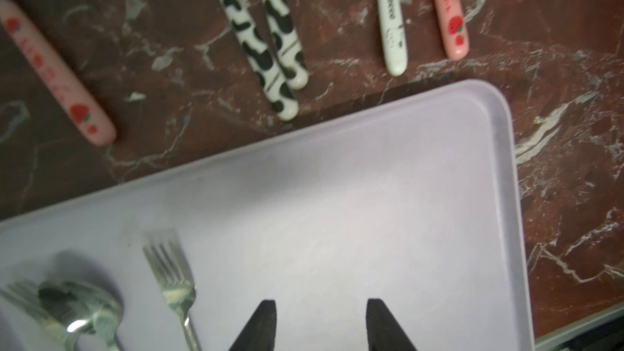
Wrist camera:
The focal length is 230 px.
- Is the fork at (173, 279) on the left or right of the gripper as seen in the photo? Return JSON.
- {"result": "left"}
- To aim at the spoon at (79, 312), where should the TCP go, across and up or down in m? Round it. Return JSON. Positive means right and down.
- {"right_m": -0.15, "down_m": 0.05}
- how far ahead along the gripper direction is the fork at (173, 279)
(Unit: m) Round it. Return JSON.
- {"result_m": 0.06}
